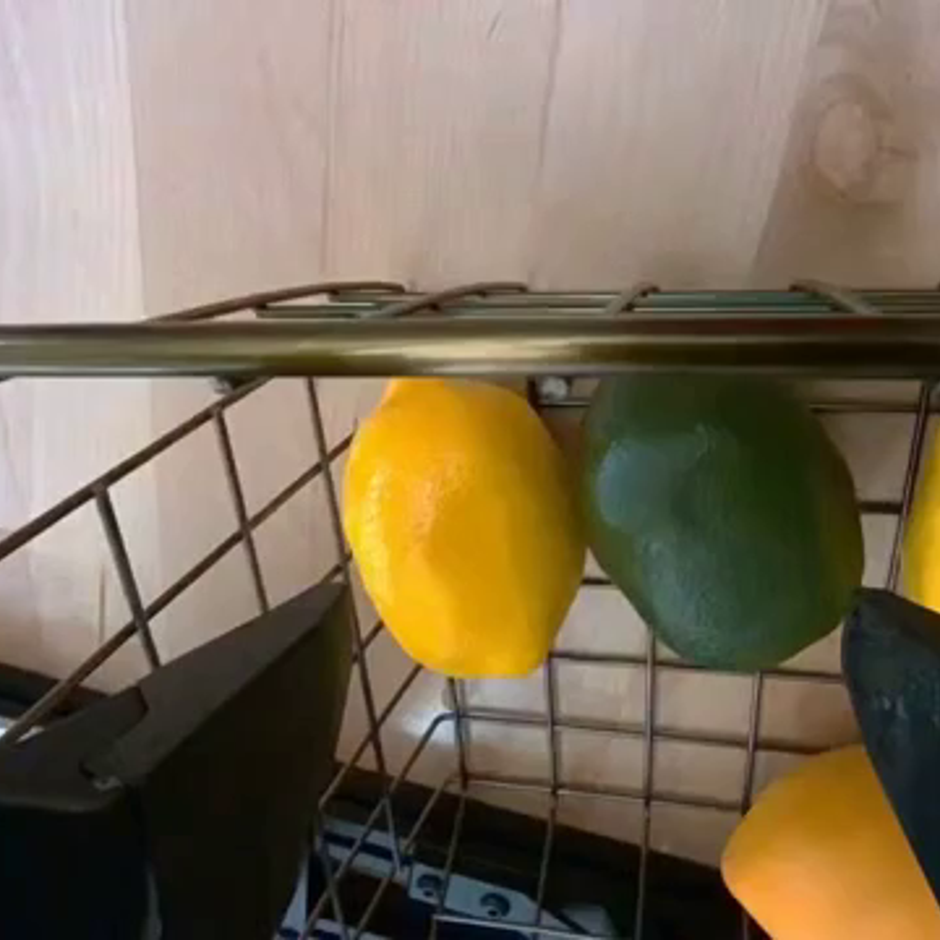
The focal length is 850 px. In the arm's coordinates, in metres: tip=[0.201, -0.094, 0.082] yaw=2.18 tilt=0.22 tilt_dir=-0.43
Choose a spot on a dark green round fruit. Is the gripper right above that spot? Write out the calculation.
Dark green round fruit: pixel (721, 523)
Where the gripper would land: (605, 453)
Error right in the image ≈ 0.022 m
Error up in the image ≈ -0.009 m
Image right, in the arm's axes = (cos(yaw), sin(yaw)) = (cos(2.18), sin(2.18)) = (-0.572, 0.820)
Image up, in the arm's axes = (-sin(yaw), cos(yaw)) = (-0.820, -0.572)
Move = error right · image right + error up · image up = 0.022 · (-0.572, 0.820) + (-0.009) · (-0.820, -0.572) = (-0.005, 0.023) m
Goal = tip + move = (0.201, -0.094) + (-0.005, 0.023) = (0.196, -0.071) m
Distance to move = √((-0.005)² + 0.023²) = 0.024 m
Lined up (within 0.02 m)? 0.024 ≥ 0.02, so no
